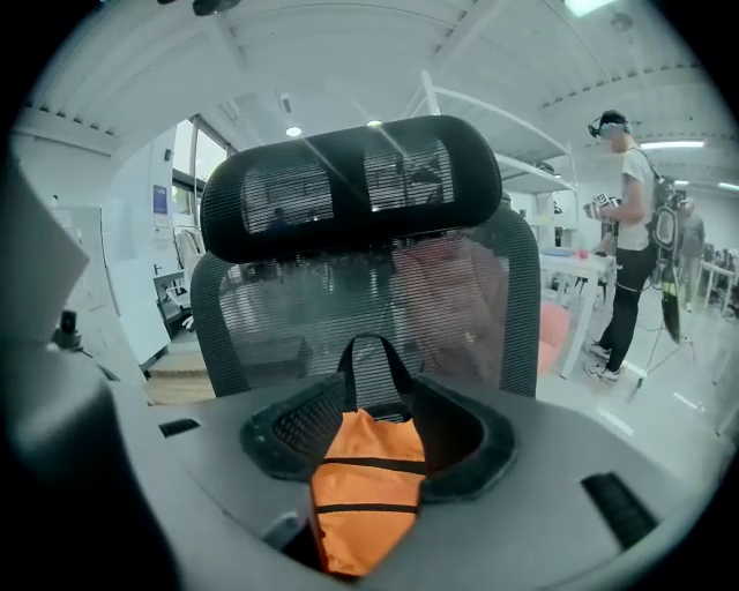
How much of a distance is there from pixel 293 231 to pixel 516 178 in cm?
187.7

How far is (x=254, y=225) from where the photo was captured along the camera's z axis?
17.6 centimetres

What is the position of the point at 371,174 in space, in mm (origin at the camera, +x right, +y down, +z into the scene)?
(-4, -136, 183)

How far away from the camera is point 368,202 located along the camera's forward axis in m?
0.19

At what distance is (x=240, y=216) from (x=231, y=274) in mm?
94

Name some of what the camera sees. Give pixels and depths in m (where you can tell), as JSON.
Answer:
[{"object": "headrest", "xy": [346, 185], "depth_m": 0.185}, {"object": "bag", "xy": [363, 485]}]

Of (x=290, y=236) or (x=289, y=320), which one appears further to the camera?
(x=289, y=320)

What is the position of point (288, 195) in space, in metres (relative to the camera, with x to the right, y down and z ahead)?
(-0.102, -0.112, 0.179)

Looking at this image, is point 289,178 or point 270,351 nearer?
point 289,178

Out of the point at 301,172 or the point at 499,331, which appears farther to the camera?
the point at 499,331

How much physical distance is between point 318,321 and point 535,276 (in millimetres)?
312

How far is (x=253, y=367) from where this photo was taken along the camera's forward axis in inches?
8.46

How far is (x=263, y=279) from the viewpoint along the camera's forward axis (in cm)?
22.2

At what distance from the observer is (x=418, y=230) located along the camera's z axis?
0.20 metres

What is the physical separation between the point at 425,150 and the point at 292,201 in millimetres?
166

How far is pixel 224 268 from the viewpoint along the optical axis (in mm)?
210

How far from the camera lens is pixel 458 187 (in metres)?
0.17

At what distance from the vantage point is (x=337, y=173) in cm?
18.3
